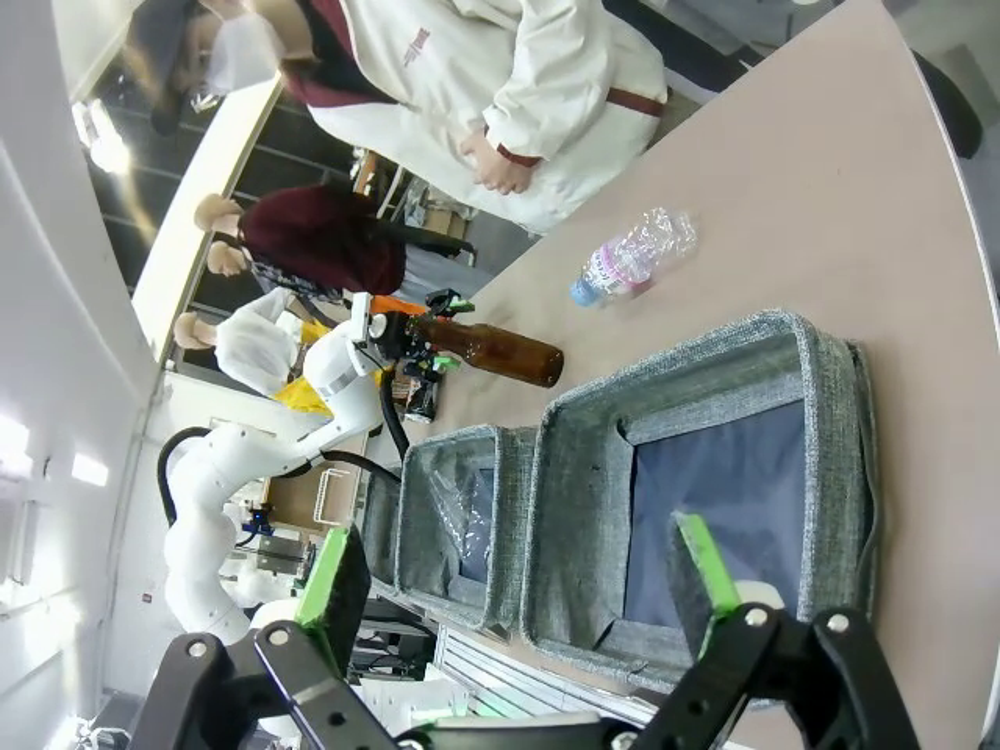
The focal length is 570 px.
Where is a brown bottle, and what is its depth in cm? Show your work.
Location: (494, 350)
Endpoints: (480, 367), (493, 327)
Span in the image = sqrt((493 - 480)^2 + (367 - 327)^2) = 42 px
Physical span ≈ 5.0 cm
Distance from the camera = focal length * physical span / span in the image = 570 * 5.0 / 42 = 67.9 cm
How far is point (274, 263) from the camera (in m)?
2.244
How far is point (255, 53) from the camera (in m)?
0.639
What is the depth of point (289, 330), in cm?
278.4
